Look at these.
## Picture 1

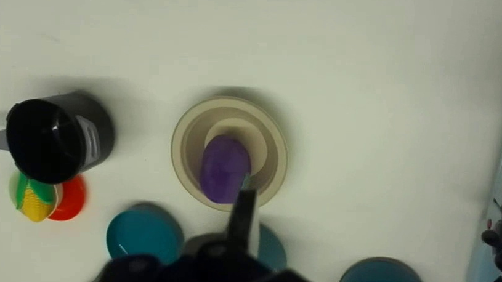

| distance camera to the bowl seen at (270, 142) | 23.4 in |
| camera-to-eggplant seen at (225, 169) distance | 22.3 in |
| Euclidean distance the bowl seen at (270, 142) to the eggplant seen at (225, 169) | 2.8 in |
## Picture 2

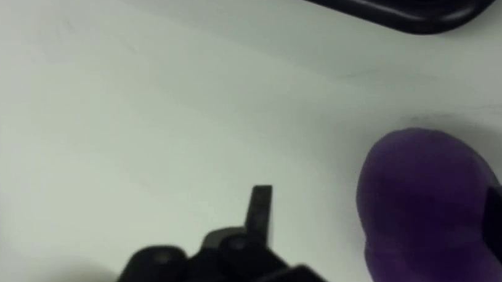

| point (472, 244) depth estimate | 6.5 in |
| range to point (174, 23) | 11.0 in |
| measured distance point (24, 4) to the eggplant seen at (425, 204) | 11.3 in |
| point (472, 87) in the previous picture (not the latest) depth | 20.9 in |
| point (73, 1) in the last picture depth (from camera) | 11.9 in |
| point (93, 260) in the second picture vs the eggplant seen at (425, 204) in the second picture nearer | the eggplant seen at (425, 204) in the second picture |
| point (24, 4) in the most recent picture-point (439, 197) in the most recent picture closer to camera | point (439, 197) in the most recent picture |
